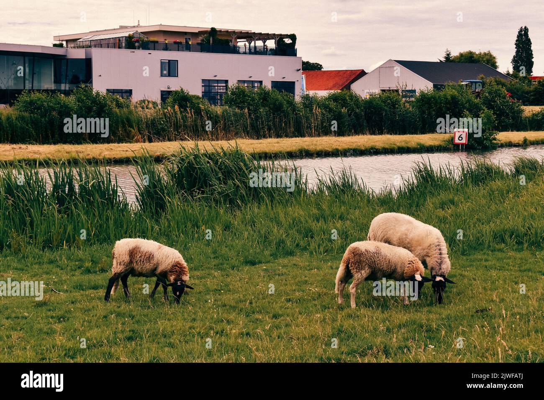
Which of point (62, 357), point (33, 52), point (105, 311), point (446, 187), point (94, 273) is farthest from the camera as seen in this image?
point (33, 52)

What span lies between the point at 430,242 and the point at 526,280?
1.64 m

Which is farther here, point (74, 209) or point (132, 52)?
point (132, 52)

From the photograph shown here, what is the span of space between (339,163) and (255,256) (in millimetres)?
18377

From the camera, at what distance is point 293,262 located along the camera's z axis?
405 inches

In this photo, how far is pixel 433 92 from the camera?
1686 inches

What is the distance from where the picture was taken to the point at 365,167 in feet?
88.4

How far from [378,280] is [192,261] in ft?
11.4

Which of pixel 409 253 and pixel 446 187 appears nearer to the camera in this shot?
pixel 409 253

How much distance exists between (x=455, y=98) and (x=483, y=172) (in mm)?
27479

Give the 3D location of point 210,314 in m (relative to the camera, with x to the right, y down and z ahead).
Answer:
(-0.76, 1.41, 7.45)

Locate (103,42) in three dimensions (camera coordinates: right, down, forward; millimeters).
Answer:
(-16608, -15494, 59438)

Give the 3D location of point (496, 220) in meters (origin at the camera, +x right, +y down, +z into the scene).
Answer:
(4.55, 0.41, 12.20)

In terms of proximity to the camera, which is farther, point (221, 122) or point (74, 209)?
point (221, 122)

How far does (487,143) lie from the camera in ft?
116

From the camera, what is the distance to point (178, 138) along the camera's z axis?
32.9 m

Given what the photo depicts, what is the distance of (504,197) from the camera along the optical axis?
47.0 feet

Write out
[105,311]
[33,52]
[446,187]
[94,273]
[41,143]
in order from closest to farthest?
[105,311]
[94,273]
[446,187]
[41,143]
[33,52]

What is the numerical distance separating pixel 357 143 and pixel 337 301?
2688 cm

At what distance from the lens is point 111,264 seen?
10.2 meters

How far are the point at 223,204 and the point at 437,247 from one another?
6.32 m
